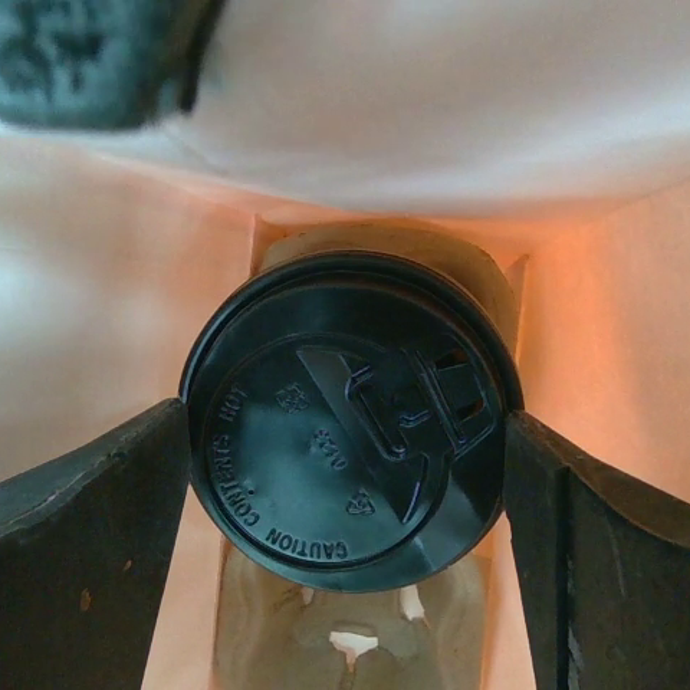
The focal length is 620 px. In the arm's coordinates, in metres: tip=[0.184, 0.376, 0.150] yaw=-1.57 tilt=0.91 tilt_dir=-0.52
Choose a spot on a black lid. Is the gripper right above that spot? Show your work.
Black lid: pixel (351, 394)
Going straight down, the gripper lands at: (344, 416)
Offset right in the image ≈ -0.002 m
Offset up in the image ≈ 0.007 m
Image right, in the arm's axes = (cos(yaw), sin(yaw)) = (cos(-1.57), sin(-1.57)) = (0.001, -1.000)
Image up, in the arm's axes = (-sin(yaw), cos(yaw)) = (1.000, 0.001)
Move = offset right · image right + offset up · image up = -0.002 · (0.001, -1.000) + 0.007 · (1.000, 0.001) = (0.007, 0.002) m
Goal = tip + move = (0.184, 0.376) + (0.007, 0.002) = (0.191, 0.378) m
Distance to move = √(0.007² + 0.002²) = 0.007 m
Lined up (within 0.02 m)? 0.007 < 0.02, so yes
